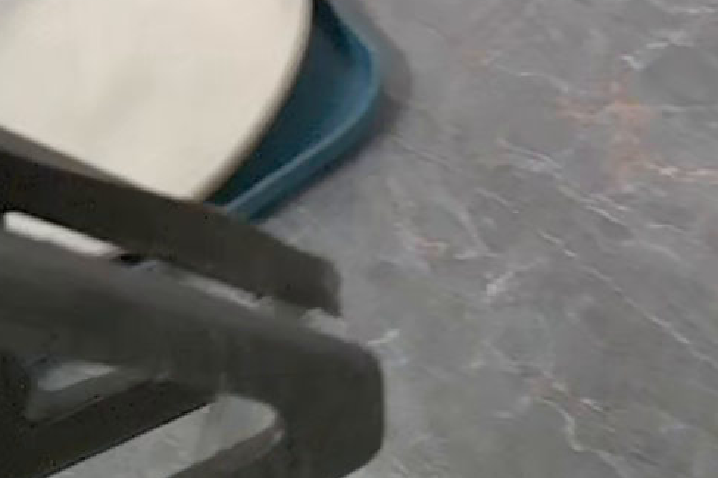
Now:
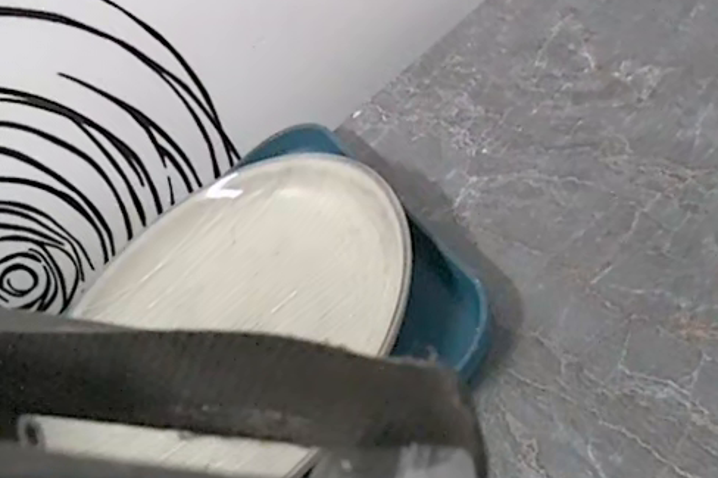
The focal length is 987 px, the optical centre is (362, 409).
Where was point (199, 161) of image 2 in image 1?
out of view
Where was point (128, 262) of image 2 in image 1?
[9, 2]
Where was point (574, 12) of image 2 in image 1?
out of view
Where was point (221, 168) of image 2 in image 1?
out of view
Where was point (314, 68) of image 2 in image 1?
out of view
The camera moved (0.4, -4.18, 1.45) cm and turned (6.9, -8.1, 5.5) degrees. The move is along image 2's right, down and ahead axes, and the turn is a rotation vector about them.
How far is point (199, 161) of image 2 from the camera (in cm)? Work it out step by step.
In image 1: out of view, so can't triangulate
Depth ≈ 57.7 cm
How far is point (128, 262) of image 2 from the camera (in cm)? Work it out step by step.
In image 1: (9, 2)
Lens distortion: small, but non-square pixels can throw off triangulation
Depth ≈ 49.6 cm
